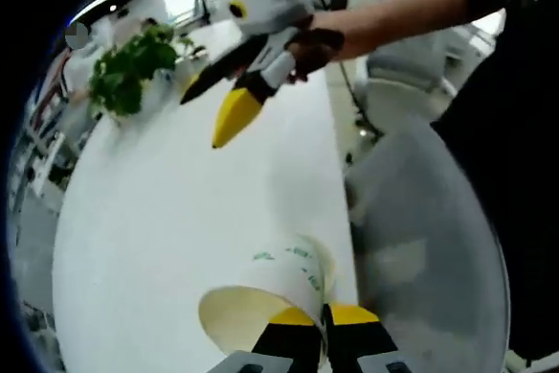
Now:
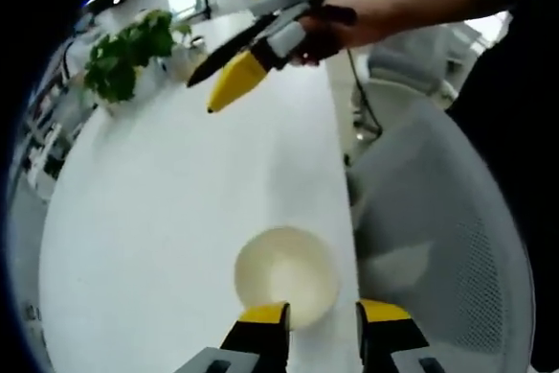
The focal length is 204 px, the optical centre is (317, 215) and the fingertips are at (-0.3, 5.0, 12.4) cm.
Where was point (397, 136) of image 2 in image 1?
[390, 146]
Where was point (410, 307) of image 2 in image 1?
[408, 300]
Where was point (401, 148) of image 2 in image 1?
[394, 158]
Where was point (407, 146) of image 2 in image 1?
[399, 156]
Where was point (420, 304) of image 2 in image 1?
[418, 297]
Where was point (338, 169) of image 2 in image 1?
[336, 175]
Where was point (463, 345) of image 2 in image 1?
[460, 334]
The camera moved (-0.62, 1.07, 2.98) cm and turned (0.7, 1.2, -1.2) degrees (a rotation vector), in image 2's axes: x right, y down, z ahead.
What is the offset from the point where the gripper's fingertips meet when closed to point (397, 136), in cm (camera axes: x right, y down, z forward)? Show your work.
Same point in image 1: (390, 146)
Lens distortion: too large to triangulate
Estimated depth ≈ 21.5 cm
Right of the camera ≈ 9.4 cm
Down from the camera ≈ -9.3 cm
Offset = (right, down, depth) - fingertips = (9.4, -9.3, 21.5) - (-0.3, 5.0, 12.4) = (9.7, -14.3, 9.1) cm
If I closed now, would that point be between the fingertips? no
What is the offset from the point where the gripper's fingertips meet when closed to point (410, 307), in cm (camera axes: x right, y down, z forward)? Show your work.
Same point in image 1: (408, 300)
Lens distortion: too large to triangulate
Estimated depth ≈ 20.3 cm
Right of the camera ≈ 10.7 cm
Down from the camera ≈ 10.6 cm
Offset = (right, down, depth) - fingertips = (10.7, 10.6, 20.3) - (-0.3, 5.0, 12.4) = (11.0, 5.6, 7.9) cm
If I closed now, would that point be between the fingertips? no
